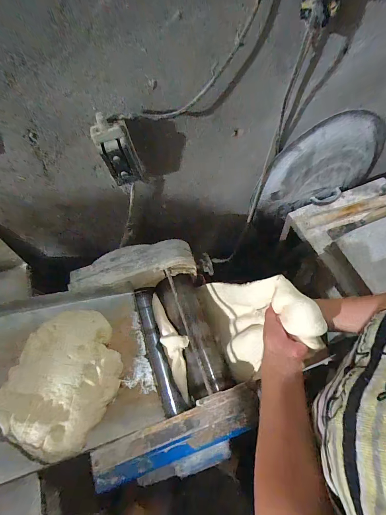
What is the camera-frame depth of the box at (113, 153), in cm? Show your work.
Edges: (98, 111), (128, 185)
True span across the view ≈ 14.6 cm
Span in pixels = √((128 - 98)² + (185 - 111)²) = 80 px
Focal length ≈ 270 px
Depth = focal length · true span / span in pixels = 270 · 14.6 / 80 = 49.3 cm
